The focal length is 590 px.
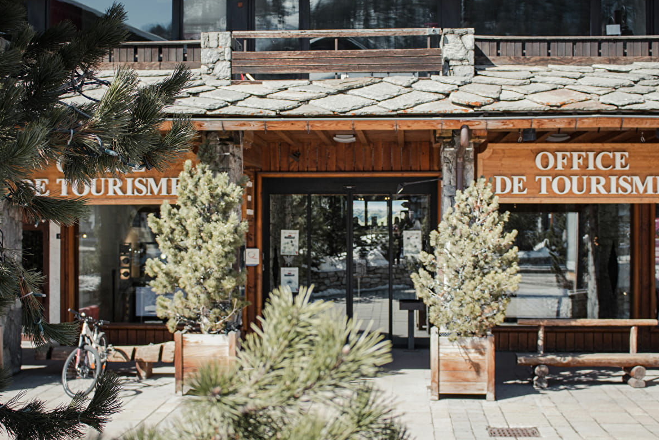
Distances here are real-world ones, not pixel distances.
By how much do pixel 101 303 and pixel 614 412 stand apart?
7.90 m

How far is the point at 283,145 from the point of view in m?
9.83

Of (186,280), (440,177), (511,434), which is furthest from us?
(440,177)

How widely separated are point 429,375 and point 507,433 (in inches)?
82.1

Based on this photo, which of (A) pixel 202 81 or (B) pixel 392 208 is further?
(B) pixel 392 208

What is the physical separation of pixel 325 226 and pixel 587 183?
4159 mm

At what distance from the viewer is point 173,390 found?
754cm

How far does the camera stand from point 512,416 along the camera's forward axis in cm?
648

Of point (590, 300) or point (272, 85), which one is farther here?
point (590, 300)

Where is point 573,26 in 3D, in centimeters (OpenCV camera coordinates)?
(396, -314, 955)

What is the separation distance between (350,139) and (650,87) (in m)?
4.05

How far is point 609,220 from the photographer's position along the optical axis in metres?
9.73

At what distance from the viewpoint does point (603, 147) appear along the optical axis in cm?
775

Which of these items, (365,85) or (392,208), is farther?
(392,208)

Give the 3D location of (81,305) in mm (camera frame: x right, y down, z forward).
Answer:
(-4153, 1432, 10049)

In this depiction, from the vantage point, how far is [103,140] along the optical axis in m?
2.24

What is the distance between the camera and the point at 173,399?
716 centimetres

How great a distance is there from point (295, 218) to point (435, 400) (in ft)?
13.5

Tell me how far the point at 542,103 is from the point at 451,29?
1870mm

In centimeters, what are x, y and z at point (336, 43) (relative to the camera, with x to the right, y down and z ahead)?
(9, -248, 835)

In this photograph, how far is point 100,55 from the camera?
2.61 m

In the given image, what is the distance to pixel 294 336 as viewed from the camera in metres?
1.33

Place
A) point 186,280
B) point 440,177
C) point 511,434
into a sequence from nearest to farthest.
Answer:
1. point 511,434
2. point 186,280
3. point 440,177
